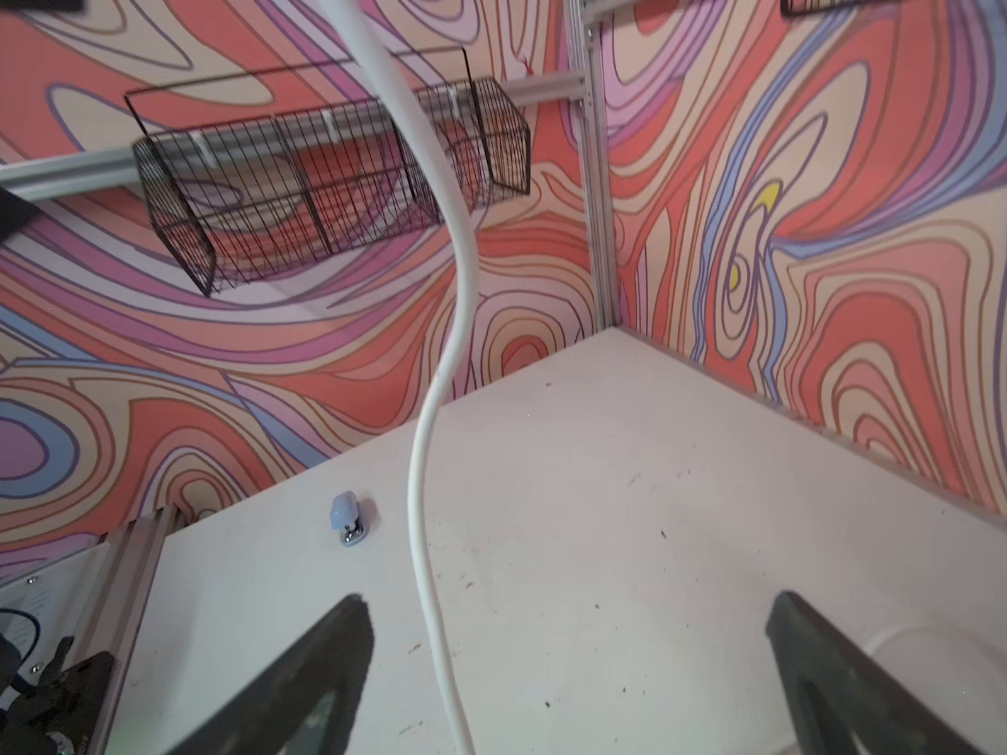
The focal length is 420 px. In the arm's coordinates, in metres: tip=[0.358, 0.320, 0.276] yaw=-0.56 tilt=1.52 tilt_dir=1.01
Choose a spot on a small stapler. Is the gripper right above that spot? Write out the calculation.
Small stapler: at (347, 518)
Going straight down, the gripper lands: below the picture
Error right in the picture ≈ -0.263 m
Error up in the picture ≈ 0.267 m
Picture right, in the arm's axes = (cos(yaw), sin(yaw)) = (cos(-0.56), sin(-0.56)) = (0.847, -0.531)
Picture up, in the arm's axes = (-sin(yaw), cos(yaw)) = (0.531, 0.847)
Move = error right · picture right + error up · picture up = -0.263 · (0.847, -0.531) + 0.267 · (0.531, 0.847) = (-0.081, 0.366) m
Target = tip + move = (0.358, 0.320) + (-0.081, 0.366) = (0.277, 0.686) m
Length of the move = √((-0.081)² + 0.366²) = 0.375 m
Lined up (within 0.02 m)? 0.375 ≥ 0.02, so no
